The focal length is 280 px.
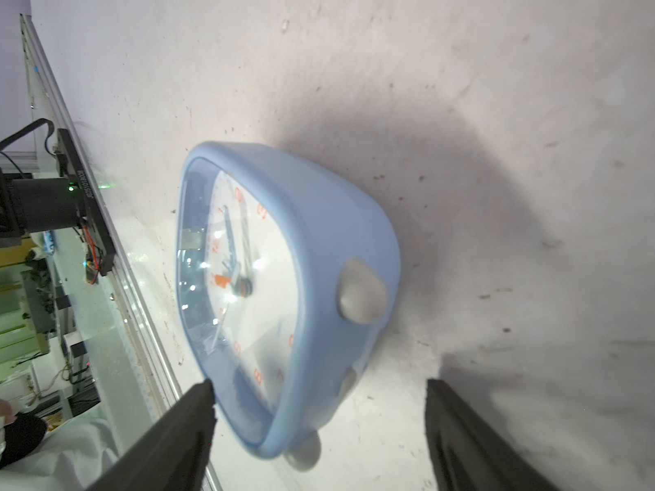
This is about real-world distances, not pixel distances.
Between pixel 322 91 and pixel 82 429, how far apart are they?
1.307 m

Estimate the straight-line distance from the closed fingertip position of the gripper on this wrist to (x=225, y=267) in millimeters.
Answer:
63

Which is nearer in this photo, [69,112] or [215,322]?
[215,322]

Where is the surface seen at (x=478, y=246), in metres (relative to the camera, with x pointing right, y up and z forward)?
(0.044, 0.000, 0.084)

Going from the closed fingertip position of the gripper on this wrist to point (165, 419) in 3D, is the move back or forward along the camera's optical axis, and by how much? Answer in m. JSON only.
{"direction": "back", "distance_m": 0.021}

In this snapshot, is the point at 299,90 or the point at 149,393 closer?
the point at 299,90

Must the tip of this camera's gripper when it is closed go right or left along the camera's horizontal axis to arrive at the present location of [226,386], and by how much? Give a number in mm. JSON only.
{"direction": "left", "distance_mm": 39}

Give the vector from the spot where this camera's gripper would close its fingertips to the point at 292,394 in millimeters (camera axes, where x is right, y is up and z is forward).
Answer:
(-5, 13, -24)

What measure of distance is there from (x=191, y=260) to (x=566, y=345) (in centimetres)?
13.9

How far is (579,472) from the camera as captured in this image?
3.20 inches

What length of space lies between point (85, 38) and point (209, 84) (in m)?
0.222

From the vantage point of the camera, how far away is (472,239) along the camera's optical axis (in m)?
0.084

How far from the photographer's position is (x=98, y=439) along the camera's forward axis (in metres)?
0.880

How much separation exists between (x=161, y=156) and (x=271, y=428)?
0.622ft

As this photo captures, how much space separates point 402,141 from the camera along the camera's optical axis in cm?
8.9

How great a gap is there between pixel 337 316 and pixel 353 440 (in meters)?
0.097

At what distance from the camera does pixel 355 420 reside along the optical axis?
131mm

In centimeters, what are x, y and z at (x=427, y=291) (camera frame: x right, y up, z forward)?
(3.4, -1.5, 9.7)

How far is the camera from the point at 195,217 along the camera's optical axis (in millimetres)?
118

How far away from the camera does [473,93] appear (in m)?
0.075

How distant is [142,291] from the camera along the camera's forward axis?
0.958ft

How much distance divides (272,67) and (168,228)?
0.153 m

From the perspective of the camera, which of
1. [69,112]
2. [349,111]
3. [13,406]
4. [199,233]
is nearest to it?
[349,111]

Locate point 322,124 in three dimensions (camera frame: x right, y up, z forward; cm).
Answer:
(-0.2, 4.3, 10.5)

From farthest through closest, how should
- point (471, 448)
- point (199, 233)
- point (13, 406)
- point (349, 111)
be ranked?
point (13, 406) → point (199, 233) → point (349, 111) → point (471, 448)

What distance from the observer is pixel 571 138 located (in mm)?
66

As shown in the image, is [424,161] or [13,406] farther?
[13,406]
